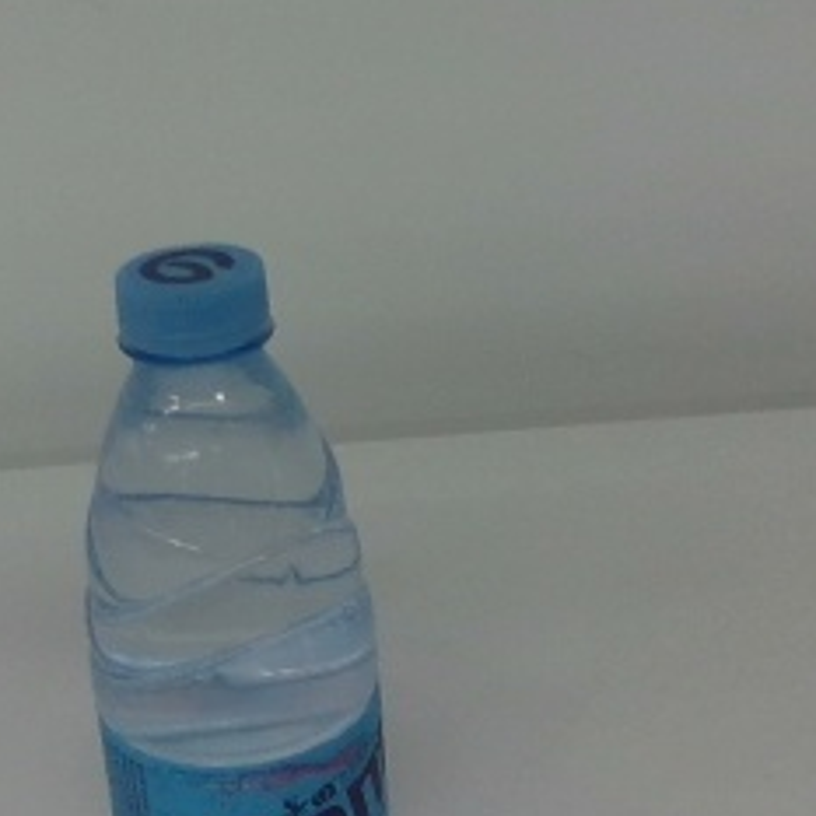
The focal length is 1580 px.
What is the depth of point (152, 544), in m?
0.316
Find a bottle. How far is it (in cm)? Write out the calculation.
Location: (232, 607)
Edge pixels: (90, 604), (366, 584)
Span in the image = √((366 − 90)² + (604 − 584)²) = 277 px
Physical span ≈ 5.9 cm
Depth = focal length × physical span / span in the image = 1580 × 5.9 / 277 = 33.7 cm
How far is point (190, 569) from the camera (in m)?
0.317
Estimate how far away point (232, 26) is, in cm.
58.9
